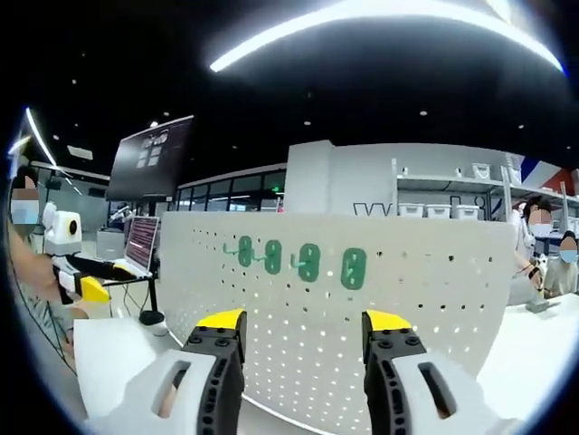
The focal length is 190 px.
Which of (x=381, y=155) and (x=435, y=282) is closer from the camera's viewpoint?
(x=435, y=282)

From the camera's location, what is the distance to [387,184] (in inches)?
97.02

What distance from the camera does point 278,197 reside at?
3.64m

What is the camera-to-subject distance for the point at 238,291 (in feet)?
0.88

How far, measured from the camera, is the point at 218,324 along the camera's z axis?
79 mm

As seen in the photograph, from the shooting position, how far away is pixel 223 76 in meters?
1.61

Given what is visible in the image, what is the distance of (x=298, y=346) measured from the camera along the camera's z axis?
8.40 inches

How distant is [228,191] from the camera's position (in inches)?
175.07

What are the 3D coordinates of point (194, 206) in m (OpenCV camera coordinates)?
(-3.161, -0.504, 5.121)

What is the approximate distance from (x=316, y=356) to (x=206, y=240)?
261 mm

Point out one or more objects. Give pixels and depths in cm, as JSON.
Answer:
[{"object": "laptop", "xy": [140, 255], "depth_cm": 62.8}, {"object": "perforated panel", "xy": [408, 314], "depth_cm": 15.8}]

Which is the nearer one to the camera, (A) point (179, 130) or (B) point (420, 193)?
(A) point (179, 130)

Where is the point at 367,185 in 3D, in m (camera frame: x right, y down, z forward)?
(0.972, -0.542, 2.606)

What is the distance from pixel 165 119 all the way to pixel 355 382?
3533 millimetres

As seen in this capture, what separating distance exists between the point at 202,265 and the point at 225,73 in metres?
2.28

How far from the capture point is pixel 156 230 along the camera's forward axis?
0.64 meters

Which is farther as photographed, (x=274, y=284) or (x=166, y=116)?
(x=166, y=116)

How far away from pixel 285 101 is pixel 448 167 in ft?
7.90
